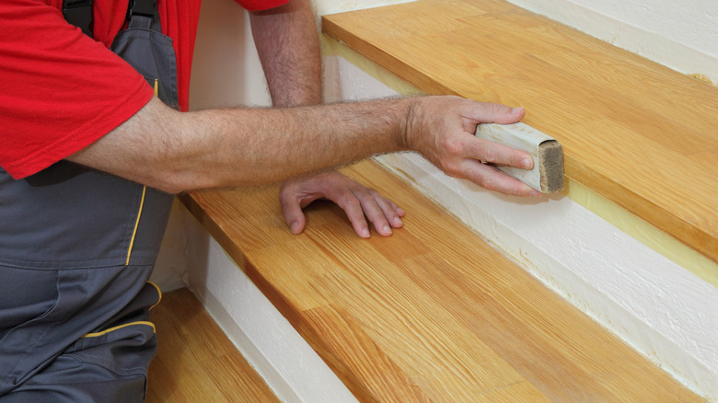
### Say whether the point at (x=509, y=45) is located less than 2 m from the camera that shot this.
yes

### Between the sanding block at (x=534, y=147) and the point at (x=469, y=161), what's the distance?
Roughly 0.08 m.

### Depth-wise, the point at (x=178, y=293) or the sanding block: which comes first?
The sanding block is in front.

### whether the point at (x=469, y=161) is farther from the viewer than the point at (x=640, y=22)
no

### how far between the point at (x=640, y=22) and the point at (x=509, y=45)
That's roughly 0.16 m.

